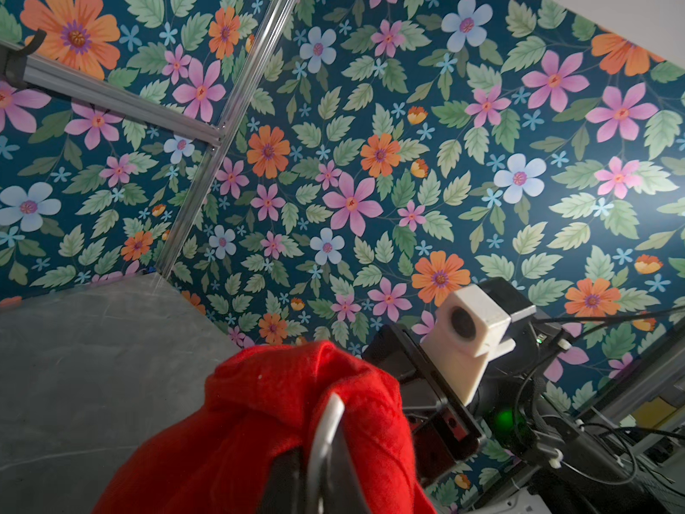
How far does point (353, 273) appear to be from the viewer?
71.5cm

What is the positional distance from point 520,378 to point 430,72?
0.566m

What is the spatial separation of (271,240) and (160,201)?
287 mm

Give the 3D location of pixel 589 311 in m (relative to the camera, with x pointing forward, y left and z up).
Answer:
(0.621, -0.487, -0.102)

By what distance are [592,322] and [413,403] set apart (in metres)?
0.610

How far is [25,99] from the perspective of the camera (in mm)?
351

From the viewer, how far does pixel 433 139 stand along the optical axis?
628mm

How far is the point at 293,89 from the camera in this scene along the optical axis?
0.672 m

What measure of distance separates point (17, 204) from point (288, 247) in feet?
1.653

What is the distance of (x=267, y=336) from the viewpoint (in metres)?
0.796

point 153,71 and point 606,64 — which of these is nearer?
point 153,71

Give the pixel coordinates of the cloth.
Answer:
(275, 423)

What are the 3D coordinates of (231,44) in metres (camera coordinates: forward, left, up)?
(0.590, 0.237, 0.422)

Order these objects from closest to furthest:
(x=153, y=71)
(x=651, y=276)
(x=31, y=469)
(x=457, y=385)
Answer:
(x=457, y=385) < (x=31, y=469) < (x=153, y=71) < (x=651, y=276)

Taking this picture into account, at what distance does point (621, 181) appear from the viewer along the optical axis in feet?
1.887

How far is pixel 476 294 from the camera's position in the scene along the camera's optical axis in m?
0.193

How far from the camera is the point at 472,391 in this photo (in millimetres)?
215

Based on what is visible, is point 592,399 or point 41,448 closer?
point 41,448
